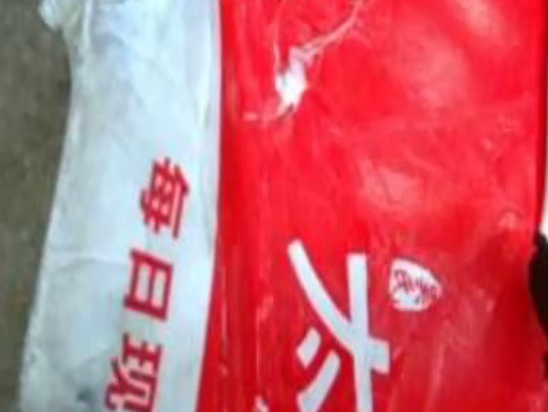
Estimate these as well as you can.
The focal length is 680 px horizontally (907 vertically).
Depth to the spot at pixel (441, 17), please. (in cm) Format: JSON
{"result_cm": 12.8}
Distance from the spot at pixel (286, 151) to the spot at pixel (282, 297) (cm)? Format: JSON
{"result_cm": 1.9}
Is the spot at pixel (242, 22) more remote from the camera than the spot at pixel (170, 317)? Format: JSON
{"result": true}
Verify: the spot at pixel (282, 297) has smaller depth from the camera than the spot at pixel (77, 318). Format: JSON
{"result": false}
